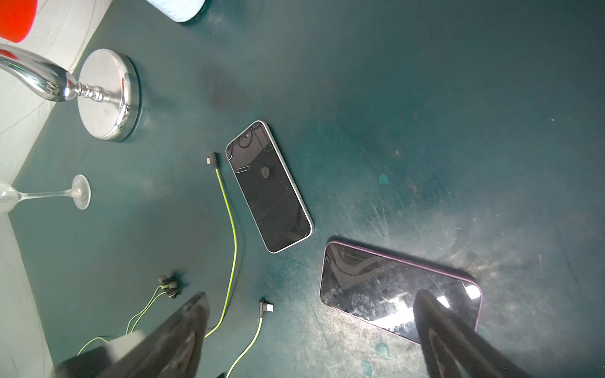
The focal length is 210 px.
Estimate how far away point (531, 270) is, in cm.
17.9
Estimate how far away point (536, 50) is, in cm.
17.3
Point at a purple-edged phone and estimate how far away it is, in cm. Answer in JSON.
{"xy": [372, 282], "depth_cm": 22.6}
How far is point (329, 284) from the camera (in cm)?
24.7
